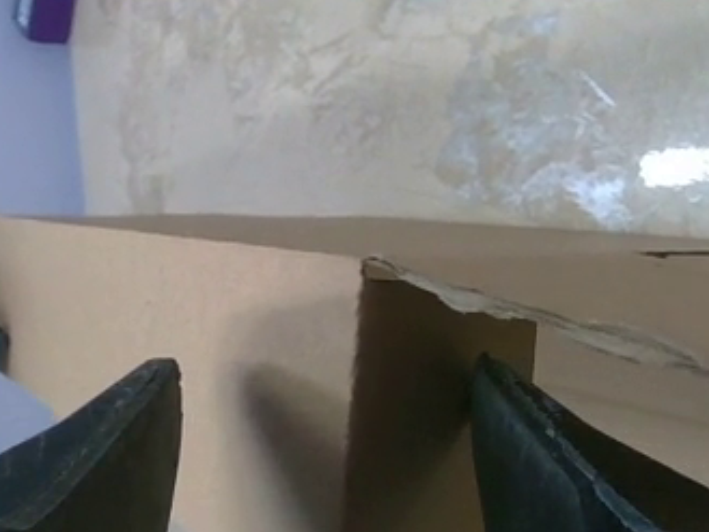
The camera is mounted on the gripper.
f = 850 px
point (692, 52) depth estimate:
27.6 centimetres.
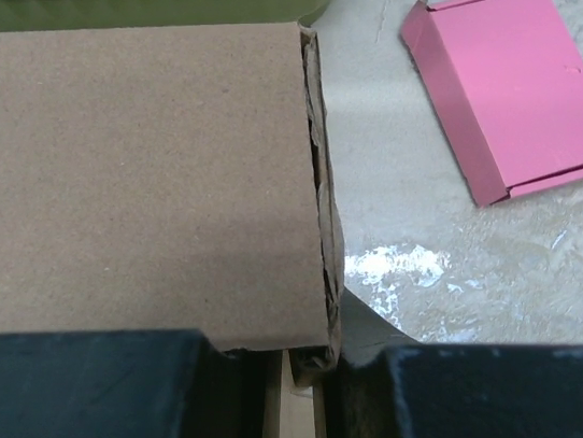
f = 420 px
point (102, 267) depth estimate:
6.3 centimetres.
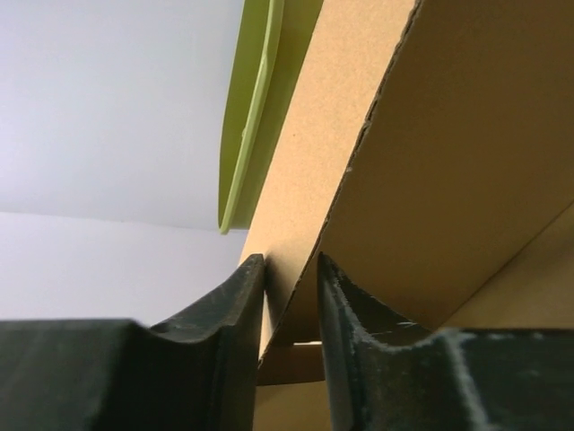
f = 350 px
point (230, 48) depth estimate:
59.3 centimetres.
